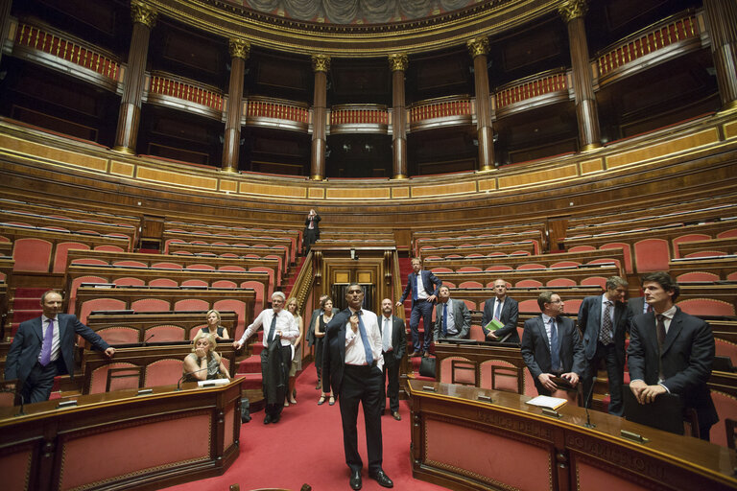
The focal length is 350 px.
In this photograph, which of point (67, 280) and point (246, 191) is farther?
point (246, 191)

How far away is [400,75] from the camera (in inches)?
369

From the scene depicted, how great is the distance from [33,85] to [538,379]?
36.5ft

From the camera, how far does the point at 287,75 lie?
34.1ft

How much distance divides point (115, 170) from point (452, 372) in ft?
24.0

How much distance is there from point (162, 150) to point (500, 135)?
9.30 metres

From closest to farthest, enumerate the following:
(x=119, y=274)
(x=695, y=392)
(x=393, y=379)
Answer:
(x=695, y=392), (x=393, y=379), (x=119, y=274)

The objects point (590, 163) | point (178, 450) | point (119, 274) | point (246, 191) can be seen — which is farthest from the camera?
point (246, 191)

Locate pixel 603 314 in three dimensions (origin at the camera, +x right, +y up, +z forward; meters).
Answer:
(1.53, -0.45, 2.31)

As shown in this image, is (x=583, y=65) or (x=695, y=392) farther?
(x=583, y=65)

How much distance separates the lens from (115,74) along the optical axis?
26.3 feet

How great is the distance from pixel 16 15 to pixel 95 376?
9.62m

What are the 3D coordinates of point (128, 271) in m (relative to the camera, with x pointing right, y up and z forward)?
(-2.73, -0.30, 4.02)

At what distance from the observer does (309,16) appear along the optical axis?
31.8 ft

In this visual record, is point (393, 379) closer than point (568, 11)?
Yes

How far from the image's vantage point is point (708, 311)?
101 inches

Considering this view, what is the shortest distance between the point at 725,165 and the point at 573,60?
12.5ft

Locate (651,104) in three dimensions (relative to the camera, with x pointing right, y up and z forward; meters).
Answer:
(6.56, 3.29, 8.23)

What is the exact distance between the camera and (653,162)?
5.97 m

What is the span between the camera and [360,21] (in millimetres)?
9797

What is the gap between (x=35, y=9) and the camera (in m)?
7.90

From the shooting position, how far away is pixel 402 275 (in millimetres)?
5941

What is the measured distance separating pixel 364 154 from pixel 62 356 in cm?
954
